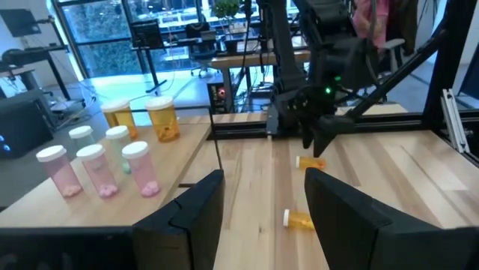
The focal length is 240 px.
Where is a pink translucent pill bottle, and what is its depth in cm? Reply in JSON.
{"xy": [90, 154], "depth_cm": 25.8}
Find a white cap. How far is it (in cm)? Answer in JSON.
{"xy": [54, 152], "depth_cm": 27.2}
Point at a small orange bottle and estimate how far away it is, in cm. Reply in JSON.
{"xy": [296, 220], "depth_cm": 39.2}
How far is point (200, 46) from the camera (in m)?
4.147
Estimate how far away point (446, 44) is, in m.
0.527
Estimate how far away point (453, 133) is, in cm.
54.6
